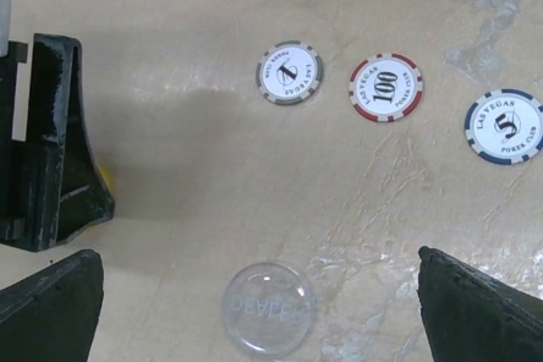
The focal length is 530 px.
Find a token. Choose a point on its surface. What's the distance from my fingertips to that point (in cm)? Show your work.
Where the fingertips would meet: at (257, 266), depth ~ 14.8 cm
Token: at (508, 116), depth ~ 27.0 cm
Ahead = object depth - fingertip depth = 27.0 - 14.8 = 12.2 cm
Right of the fingertips ~ 12.7 cm
Down from the fingertips ~ -5.5 cm
Total distance = sqrt(ahead**2 + right**2 + down**2) = sqrt(12.2**2 + 12.7**2 + (-5.5)**2) = 18.4 cm
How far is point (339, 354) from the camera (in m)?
0.27
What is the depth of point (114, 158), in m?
0.34
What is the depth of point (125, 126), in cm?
34.0
